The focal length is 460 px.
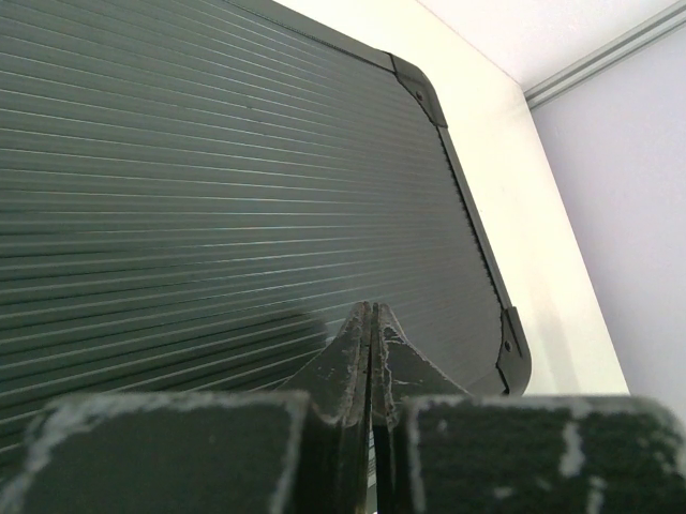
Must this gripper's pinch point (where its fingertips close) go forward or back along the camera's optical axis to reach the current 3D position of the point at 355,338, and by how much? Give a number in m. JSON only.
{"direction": "back", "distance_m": 0.041}

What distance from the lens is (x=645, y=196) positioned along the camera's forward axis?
730 millimetres

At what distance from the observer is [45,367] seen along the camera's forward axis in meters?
0.094

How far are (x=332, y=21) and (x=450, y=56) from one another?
10.15 inches

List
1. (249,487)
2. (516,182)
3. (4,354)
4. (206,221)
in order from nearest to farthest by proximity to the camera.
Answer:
(249,487)
(4,354)
(206,221)
(516,182)

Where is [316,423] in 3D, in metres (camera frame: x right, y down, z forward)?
(-0.002, 0.015, 0.040)

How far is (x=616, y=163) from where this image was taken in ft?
2.504

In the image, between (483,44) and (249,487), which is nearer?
(249,487)

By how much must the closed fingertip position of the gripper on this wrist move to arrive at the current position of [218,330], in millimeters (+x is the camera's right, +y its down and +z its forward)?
(-42, 1, -25)

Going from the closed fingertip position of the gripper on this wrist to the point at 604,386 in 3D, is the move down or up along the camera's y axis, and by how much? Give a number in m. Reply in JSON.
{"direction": "down", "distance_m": 0.159}

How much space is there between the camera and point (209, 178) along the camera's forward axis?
0.144 meters

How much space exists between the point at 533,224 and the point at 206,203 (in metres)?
0.559

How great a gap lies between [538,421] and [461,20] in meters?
0.732

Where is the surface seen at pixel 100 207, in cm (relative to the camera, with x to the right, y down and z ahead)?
(-5.9, -1.2, 11.6)

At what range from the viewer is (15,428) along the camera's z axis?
0.286ft

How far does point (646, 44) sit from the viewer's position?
2.416ft

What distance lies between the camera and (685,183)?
2.270ft

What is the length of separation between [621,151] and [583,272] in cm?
23.3

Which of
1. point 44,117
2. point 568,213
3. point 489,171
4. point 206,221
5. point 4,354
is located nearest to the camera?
point 4,354

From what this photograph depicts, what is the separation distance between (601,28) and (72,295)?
34.31 inches

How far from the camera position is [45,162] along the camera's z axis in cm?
11.2

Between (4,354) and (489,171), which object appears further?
(489,171)

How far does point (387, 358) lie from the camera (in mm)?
95

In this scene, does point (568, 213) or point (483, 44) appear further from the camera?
point (568, 213)

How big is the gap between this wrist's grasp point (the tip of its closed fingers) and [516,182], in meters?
0.537

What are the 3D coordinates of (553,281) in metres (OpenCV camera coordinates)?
(0.282, 0.032, 0.596)

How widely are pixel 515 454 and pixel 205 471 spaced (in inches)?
0.82
